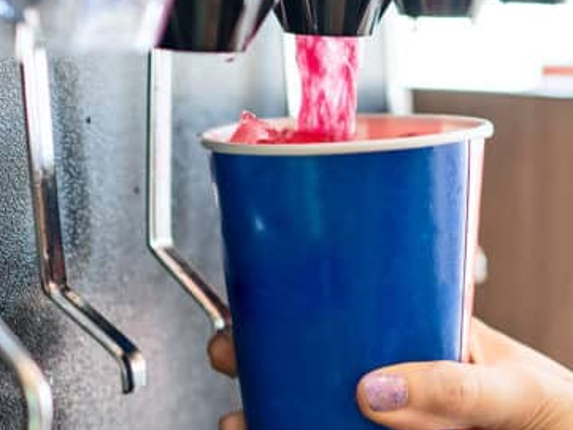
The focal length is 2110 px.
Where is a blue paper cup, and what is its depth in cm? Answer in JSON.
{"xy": [348, 319], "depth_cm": 66.7}
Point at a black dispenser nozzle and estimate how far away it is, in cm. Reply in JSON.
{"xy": [216, 11], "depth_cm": 61.2}
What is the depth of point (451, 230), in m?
0.677
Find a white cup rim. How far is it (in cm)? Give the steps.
Pixel: (354, 146)
Edges: (205, 146), (491, 130)
Size in pixels = sqrt((491 - 205)**2 + (146 - 130)**2) = 286 px
Physical size ~ 9.1 cm
Distance = focal length * physical size / size in pixels = 2110 * 9.1 / 286 = 67.1 cm
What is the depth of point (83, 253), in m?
0.779
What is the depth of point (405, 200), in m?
0.659
